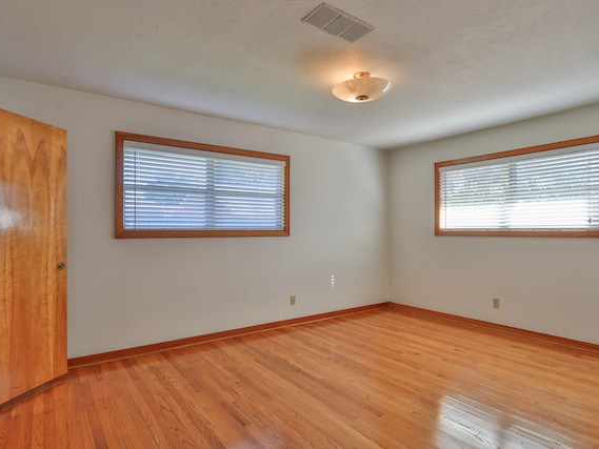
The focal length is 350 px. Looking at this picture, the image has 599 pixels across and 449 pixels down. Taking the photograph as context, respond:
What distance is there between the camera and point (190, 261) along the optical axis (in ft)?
12.4

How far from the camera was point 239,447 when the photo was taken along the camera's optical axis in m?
1.95

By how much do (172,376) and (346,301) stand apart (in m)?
2.77

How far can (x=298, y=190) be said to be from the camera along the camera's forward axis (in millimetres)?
4593

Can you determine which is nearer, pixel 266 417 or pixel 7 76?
pixel 266 417

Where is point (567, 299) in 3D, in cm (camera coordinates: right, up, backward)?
(282, -78, -356)

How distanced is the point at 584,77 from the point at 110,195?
4244mm

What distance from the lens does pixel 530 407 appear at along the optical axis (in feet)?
7.57

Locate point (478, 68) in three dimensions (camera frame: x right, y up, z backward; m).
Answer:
(1.38, 1.20, -2.64)

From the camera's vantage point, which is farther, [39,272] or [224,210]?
[224,210]

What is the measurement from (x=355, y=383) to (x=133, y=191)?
8.84 ft

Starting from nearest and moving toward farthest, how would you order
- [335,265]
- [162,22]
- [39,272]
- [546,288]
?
[162,22]
[39,272]
[546,288]
[335,265]

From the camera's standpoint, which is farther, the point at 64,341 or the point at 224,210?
the point at 224,210

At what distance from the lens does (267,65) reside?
2.67 m

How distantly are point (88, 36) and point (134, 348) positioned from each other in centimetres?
268

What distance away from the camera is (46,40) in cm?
235

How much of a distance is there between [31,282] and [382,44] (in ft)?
10.00

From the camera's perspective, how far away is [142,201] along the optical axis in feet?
11.5

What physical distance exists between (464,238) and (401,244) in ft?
3.40

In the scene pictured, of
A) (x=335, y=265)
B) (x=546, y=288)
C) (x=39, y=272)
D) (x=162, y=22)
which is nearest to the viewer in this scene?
(x=162, y=22)

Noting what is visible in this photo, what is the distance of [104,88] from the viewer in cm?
316

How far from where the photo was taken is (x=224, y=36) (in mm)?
2273

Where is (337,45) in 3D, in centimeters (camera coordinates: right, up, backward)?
(26, 121, -235)
